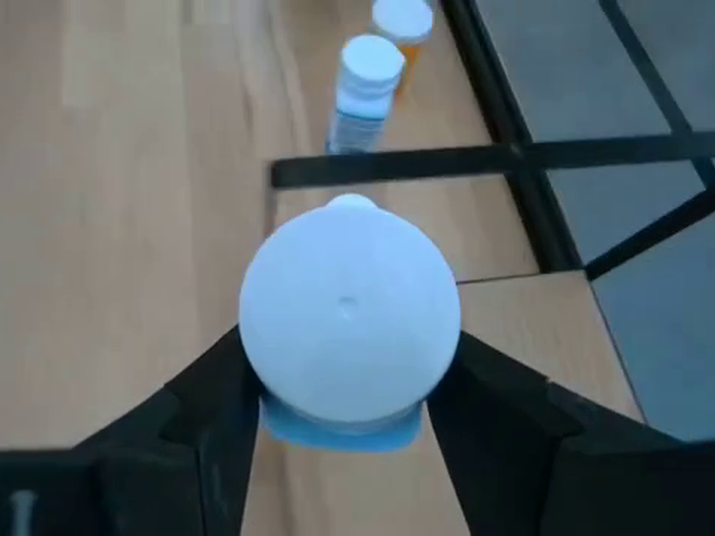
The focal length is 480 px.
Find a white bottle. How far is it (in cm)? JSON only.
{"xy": [371, 58], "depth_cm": 30.0}
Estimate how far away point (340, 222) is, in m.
0.089
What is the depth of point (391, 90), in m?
0.307
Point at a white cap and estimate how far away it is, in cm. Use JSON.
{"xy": [401, 27], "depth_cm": 33.6}
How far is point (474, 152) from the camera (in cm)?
15.6
